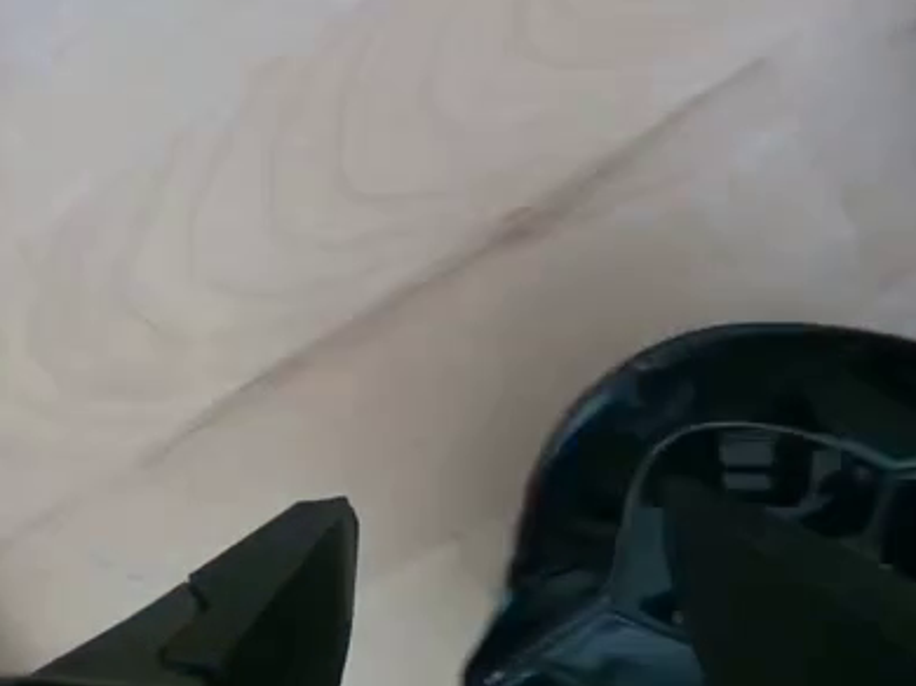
Distance from the fingertips to the glossy black plate at (780, 384): 4.3 centimetres.
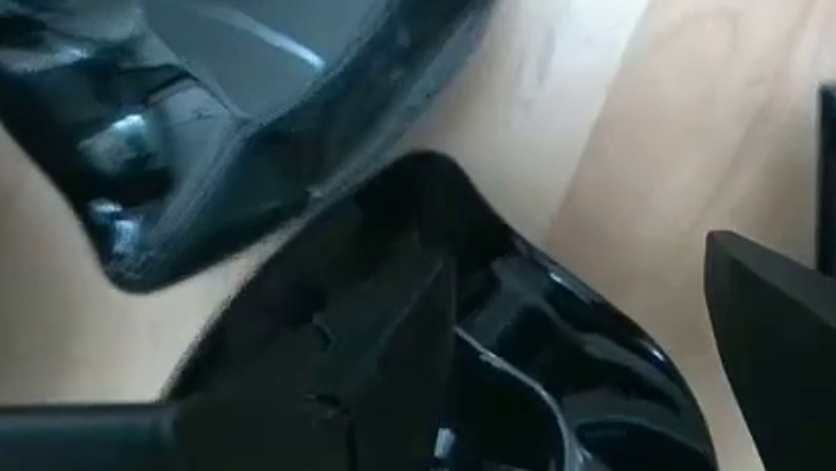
Distance from the fingertips to the rounded plate at (559, 382): 2.0 centimetres.
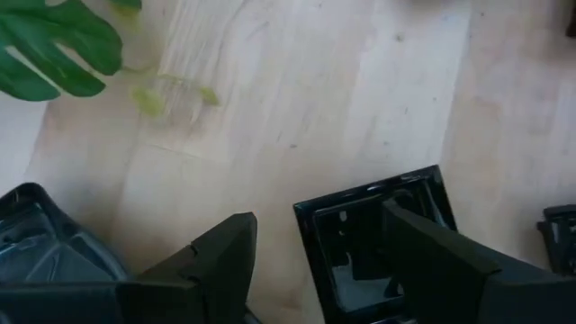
Distance from the fingertips to the square plate at (351, 236): 1.8 centimetres.
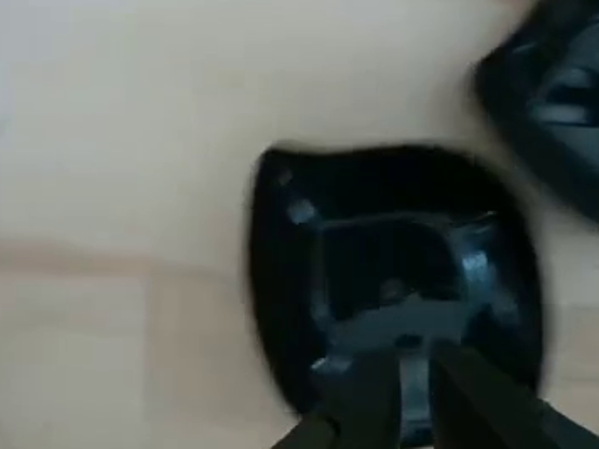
Distance from the fingertips to the squarish black mini plate at (387, 257): 5.3 centimetres.
